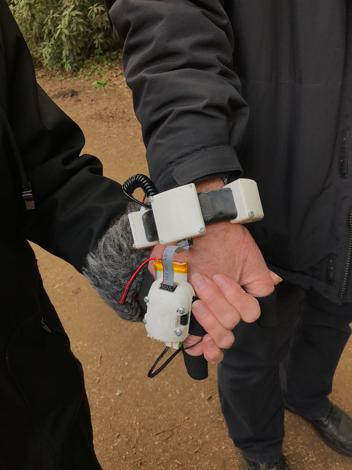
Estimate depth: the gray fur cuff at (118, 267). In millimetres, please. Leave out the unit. 573
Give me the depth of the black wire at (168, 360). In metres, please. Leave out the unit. 0.554
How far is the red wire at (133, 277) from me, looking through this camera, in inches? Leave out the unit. 22.2
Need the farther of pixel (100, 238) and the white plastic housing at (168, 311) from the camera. pixel (100, 238)
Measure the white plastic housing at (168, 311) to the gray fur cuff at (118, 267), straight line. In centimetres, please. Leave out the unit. 10.4
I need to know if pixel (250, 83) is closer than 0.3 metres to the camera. No
